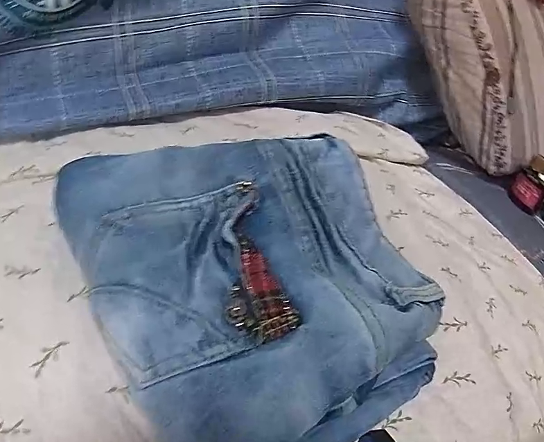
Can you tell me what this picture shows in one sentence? A folded pair of blue jeans with a red plaid patch on the pocket lies on a cream fabric with a leafy sprig pattern, with blue plaid fabric and a striped cushion-like item behind it.
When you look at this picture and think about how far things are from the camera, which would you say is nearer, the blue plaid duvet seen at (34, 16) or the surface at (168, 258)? the surface at (168, 258)
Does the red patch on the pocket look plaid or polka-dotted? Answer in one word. Plaid
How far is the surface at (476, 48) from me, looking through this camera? 52.3 centimeters
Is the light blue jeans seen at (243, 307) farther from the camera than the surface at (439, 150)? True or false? false
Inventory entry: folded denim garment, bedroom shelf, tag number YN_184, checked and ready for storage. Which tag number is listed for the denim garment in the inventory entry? YN_184
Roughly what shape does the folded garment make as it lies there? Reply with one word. Rectangle
